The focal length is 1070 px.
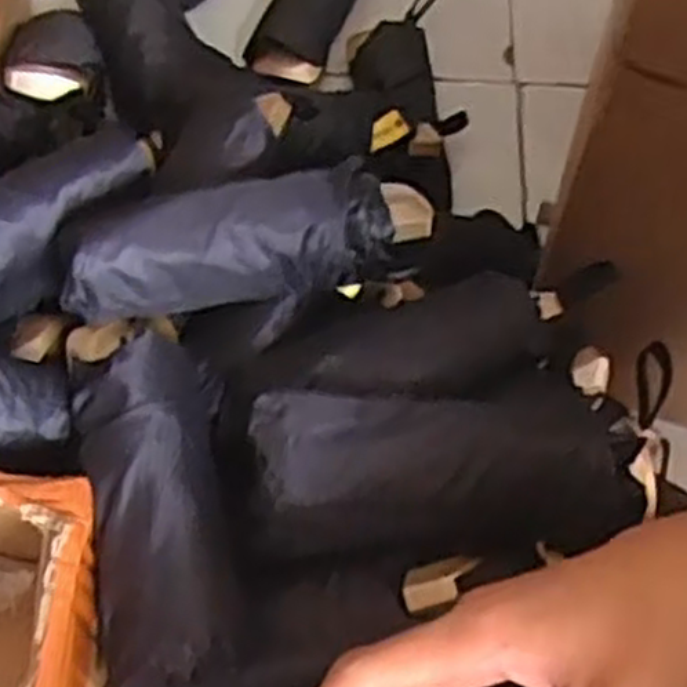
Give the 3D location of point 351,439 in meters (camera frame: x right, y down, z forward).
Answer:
(0.003, 0.038, 0.426)

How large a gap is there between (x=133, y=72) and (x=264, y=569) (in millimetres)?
415

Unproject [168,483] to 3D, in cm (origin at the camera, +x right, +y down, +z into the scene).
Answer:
(-7.2, 5.8, 44.0)

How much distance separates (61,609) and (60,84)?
0.374 meters

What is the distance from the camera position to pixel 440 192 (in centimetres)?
71.1

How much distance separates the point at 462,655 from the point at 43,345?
300 millimetres

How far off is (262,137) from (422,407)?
0.634 feet

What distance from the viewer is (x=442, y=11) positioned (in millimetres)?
848

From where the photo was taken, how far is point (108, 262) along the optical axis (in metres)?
0.477

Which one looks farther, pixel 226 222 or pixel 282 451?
pixel 226 222

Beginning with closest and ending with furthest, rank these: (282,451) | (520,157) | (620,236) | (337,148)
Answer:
(282,451) → (620,236) → (337,148) → (520,157)

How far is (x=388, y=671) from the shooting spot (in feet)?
1.017

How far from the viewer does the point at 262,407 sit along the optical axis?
16.70 inches

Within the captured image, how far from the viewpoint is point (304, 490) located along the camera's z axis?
0.422 metres

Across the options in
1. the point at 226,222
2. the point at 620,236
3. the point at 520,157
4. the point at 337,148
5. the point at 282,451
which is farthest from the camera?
the point at 520,157

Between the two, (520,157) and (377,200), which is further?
(520,157)

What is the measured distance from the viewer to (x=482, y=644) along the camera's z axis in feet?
1.011

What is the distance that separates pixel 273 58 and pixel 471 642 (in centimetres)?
57.0

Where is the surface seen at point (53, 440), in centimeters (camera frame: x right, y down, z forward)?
(-13.4, 4.5, 49.1)

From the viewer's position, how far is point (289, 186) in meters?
0.502

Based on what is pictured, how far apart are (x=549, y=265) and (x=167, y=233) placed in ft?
0.666

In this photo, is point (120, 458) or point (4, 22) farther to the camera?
point (4, 22)

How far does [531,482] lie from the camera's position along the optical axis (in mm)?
437
